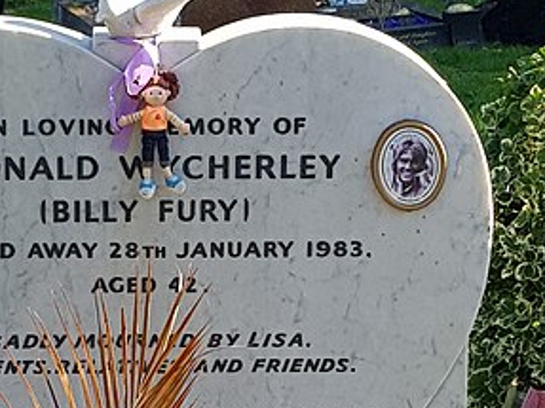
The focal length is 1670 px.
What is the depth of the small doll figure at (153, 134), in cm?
387.3
